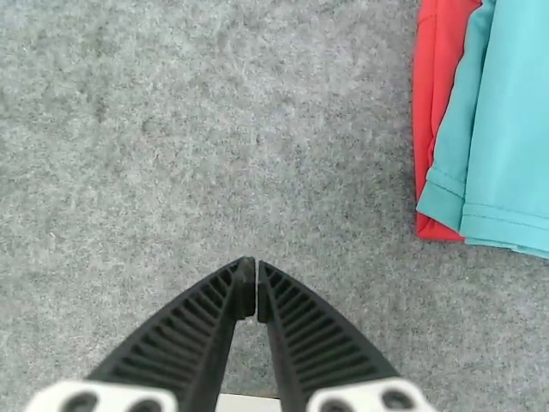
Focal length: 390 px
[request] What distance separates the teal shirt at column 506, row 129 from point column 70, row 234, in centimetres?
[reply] 25.7
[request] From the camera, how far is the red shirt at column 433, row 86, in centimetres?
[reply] 23.7
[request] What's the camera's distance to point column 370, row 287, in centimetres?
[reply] 24.0
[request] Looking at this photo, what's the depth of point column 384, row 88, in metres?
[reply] 0.251
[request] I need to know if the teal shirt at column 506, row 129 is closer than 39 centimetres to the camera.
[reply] Yep.
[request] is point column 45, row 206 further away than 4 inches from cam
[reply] Yep.
